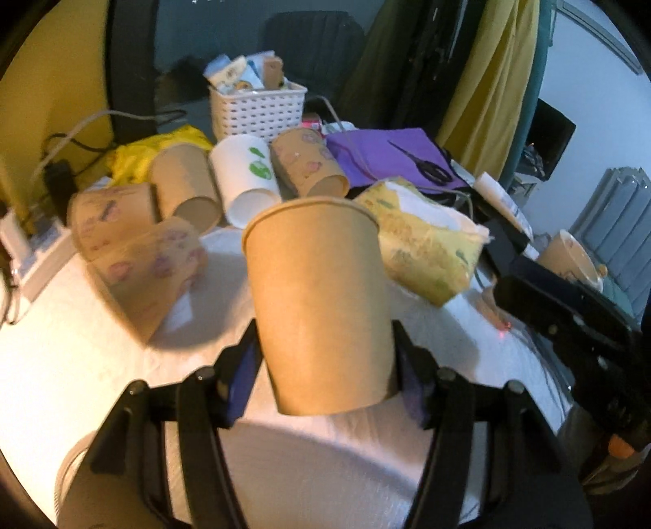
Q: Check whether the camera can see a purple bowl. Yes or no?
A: no
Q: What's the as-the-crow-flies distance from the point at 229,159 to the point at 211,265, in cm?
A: My estimate is 10.3 centimetres.
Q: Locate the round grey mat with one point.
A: I don't see a round grey mat.
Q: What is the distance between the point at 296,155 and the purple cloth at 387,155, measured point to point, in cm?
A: Straight line: 14.8 centimetres.
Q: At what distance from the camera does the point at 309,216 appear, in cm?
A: It's about 9.8 centimetres away.
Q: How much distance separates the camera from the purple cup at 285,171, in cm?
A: I can't find the purple cup in this picture.
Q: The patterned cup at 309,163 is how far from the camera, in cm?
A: 23.7 centimetres.
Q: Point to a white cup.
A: 248,179
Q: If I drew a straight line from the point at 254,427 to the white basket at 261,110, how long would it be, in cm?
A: 28.8 centimetres
